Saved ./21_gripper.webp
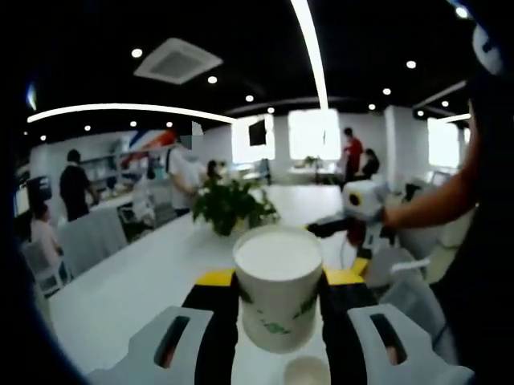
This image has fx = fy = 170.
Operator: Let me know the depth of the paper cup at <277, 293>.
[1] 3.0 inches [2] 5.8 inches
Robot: 1
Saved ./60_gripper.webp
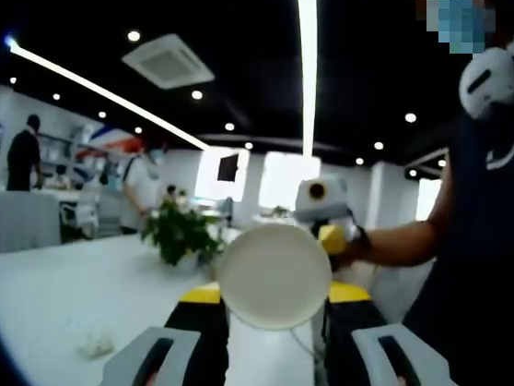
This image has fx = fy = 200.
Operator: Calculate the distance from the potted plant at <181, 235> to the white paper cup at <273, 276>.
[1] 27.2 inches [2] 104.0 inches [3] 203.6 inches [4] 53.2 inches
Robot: 1
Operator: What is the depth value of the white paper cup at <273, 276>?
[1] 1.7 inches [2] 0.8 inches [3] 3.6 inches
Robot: 3
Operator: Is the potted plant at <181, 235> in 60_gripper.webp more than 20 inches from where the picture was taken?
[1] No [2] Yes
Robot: 2
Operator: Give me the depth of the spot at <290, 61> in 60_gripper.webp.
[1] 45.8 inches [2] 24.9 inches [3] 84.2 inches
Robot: 3
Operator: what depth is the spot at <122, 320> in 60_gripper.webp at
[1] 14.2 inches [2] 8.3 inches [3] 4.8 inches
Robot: 1
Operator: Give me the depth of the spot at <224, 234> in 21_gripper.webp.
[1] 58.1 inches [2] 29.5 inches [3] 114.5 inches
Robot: 2
